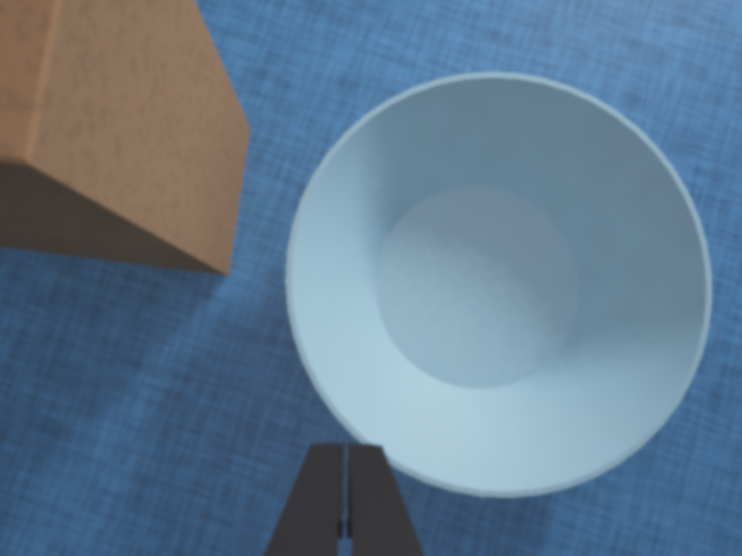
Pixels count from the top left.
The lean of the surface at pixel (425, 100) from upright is 39 degrees.
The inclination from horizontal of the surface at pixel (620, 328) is 45 degrees.
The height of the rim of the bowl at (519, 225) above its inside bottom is 3.5 centimetres.
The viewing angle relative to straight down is 7 degrees.
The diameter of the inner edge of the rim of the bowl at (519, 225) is 15.8 centimetres.
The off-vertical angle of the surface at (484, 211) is 90 degrees.
